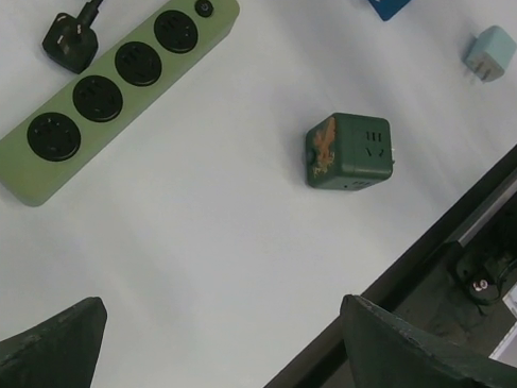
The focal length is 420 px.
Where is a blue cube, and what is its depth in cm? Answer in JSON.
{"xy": [494, 49], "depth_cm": 46.3}
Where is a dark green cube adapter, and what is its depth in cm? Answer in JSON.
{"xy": [350, 145], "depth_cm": 35.2}
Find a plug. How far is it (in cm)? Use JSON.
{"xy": [69, 44], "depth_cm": 32.0}
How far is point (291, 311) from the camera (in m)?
0.384
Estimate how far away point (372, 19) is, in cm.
44.4
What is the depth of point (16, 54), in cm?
32.7
